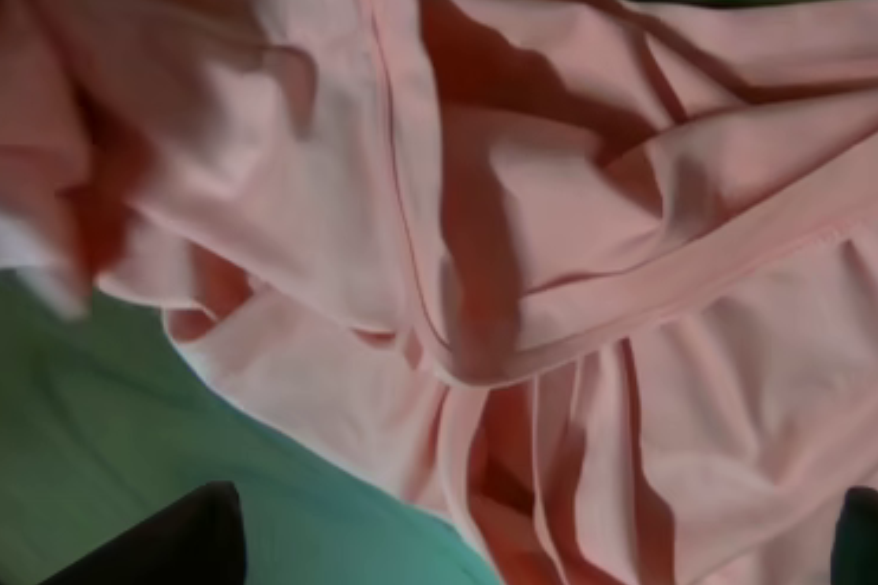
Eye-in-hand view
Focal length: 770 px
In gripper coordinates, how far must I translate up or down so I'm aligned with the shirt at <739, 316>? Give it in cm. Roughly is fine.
4cm down.
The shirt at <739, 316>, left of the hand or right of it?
Right.
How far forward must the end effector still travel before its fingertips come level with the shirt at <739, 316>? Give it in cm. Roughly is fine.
Around 12cm.
